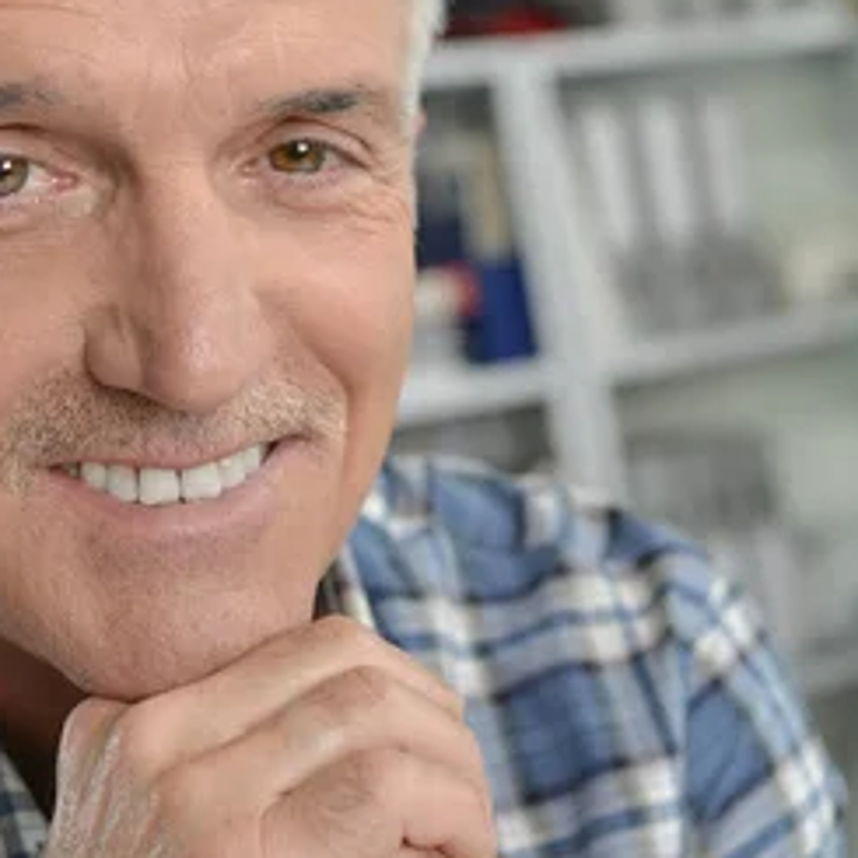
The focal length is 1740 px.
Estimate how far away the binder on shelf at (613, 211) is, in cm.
278.5
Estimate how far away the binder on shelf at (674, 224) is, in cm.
281.2
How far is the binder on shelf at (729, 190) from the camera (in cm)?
285.0
